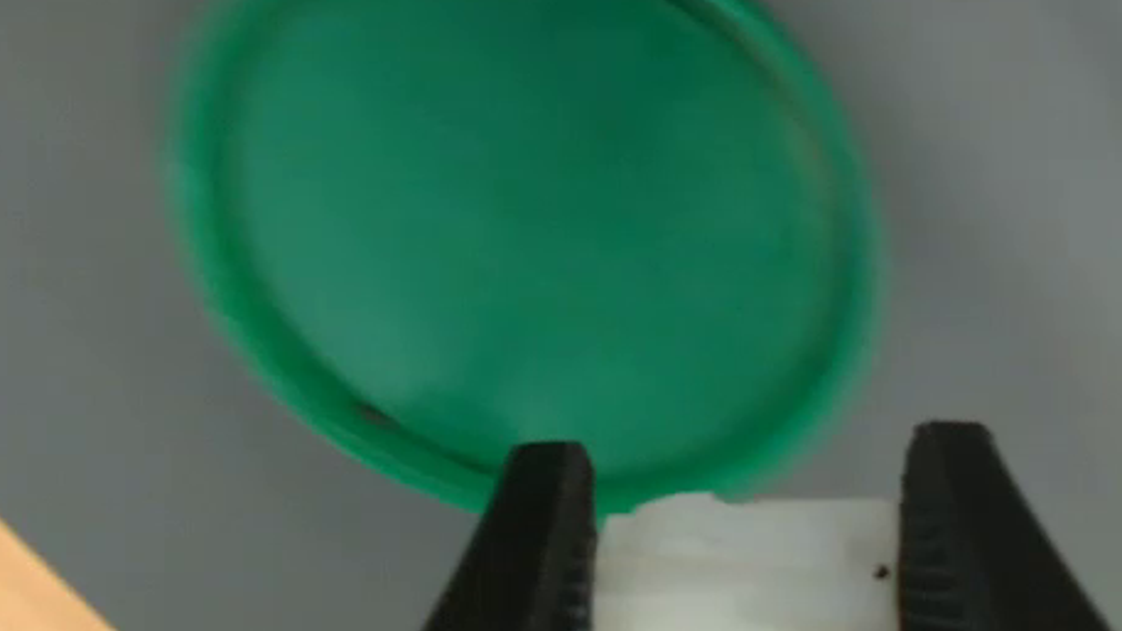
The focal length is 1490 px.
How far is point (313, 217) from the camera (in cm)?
19.8
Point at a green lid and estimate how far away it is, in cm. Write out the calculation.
Position in the image: (519, 187)
Endpoints: (173, 189), (868, 213)
Size in pixels = √((868 − 173)² + (213 − 189)²) = 695 px
True size ≈ 9.1 cm
Distance from the camera = focal length × true size / size in pixels = 1490 × 9.1 / 695 = 19.5 cm
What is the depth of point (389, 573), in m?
0.23
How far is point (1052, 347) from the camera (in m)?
0.19
